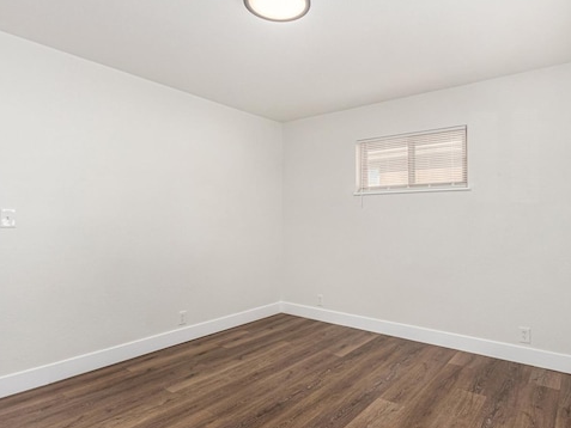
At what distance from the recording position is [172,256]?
374 centimetres

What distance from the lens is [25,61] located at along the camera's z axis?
9.38 ft

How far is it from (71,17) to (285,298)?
3732mm

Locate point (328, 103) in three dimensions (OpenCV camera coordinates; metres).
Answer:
(0.52, -1.29, 4.02)

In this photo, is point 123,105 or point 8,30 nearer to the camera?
point 8,30

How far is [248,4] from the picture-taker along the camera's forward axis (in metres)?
2.15

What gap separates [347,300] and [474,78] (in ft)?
9.09

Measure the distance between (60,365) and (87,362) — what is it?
0.20 meters

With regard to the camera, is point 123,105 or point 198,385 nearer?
point 198,385

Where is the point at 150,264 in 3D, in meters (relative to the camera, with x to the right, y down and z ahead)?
(-1.29, 0.49, 3.56)

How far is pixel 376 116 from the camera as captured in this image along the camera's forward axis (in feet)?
12.9

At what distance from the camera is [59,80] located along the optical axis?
3.02 m

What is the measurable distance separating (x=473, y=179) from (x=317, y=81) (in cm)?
179

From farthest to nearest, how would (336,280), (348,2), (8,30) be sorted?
1. (336,280)
2. (8,30)
3. (348,2)

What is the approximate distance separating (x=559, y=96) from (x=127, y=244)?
4052 millimetres

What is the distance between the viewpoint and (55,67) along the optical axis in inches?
118

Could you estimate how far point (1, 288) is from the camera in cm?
275

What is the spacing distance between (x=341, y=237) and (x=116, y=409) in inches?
108

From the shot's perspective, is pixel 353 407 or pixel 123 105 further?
pixel 123 105

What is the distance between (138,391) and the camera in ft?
9.00

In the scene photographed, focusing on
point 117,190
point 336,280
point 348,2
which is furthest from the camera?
point 336,280

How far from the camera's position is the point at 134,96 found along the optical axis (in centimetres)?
346

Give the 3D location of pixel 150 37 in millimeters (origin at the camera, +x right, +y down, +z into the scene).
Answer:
(-978, -1304, 2692)
